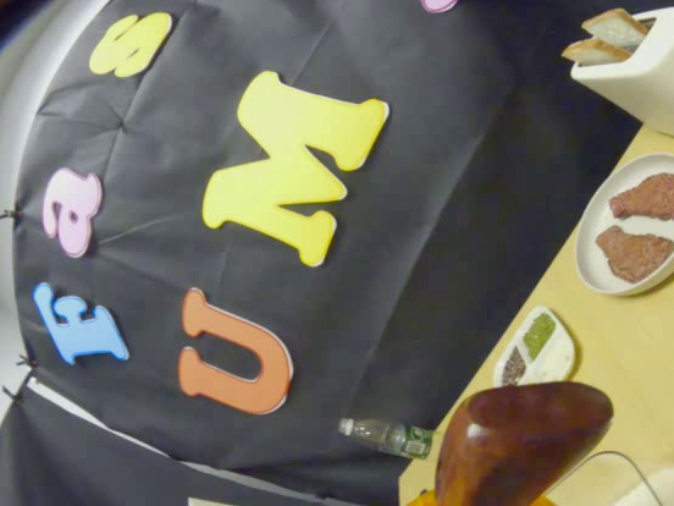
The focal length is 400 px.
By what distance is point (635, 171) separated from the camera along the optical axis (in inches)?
15.19

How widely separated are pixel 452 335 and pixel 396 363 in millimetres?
141

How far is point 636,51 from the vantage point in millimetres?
243

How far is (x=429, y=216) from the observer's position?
2.267ft

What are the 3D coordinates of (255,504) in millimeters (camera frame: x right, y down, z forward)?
(-281, 706, 830)

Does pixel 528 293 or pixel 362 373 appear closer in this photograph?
pixel 528 293

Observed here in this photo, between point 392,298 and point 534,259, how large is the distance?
283 mm

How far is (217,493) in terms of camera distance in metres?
0.85

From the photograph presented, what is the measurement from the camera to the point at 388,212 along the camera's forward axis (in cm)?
71.2

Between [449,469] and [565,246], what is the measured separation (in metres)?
0.57

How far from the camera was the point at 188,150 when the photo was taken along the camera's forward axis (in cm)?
80.1

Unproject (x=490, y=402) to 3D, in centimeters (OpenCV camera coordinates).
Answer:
(2.8, 3.2, 6.5)

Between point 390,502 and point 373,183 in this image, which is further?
point 390,502

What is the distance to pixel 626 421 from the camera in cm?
26.2

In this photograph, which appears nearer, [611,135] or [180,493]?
[611,135]

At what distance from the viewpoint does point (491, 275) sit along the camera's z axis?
68.1 centimetres

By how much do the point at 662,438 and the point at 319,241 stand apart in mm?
668

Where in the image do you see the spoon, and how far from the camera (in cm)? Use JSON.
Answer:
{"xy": [510, 455], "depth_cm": 5.8}
